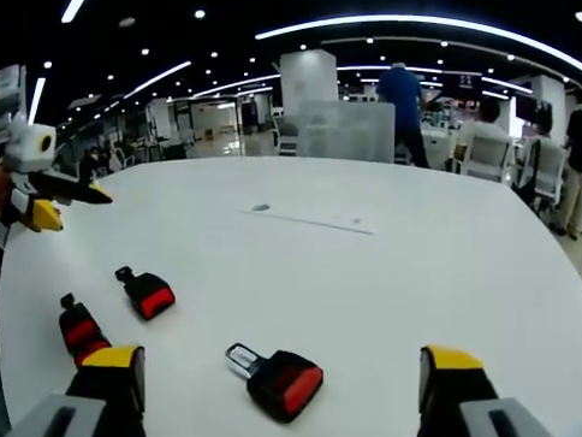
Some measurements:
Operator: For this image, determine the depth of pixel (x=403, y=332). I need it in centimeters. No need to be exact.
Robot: 22
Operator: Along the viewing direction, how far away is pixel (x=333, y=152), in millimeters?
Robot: 1103
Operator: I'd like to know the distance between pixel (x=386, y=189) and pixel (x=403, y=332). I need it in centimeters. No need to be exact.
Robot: 49
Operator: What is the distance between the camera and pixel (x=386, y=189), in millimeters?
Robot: 652
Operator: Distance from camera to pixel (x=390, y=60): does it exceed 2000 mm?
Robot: Yes.
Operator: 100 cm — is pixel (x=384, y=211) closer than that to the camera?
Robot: Yes.
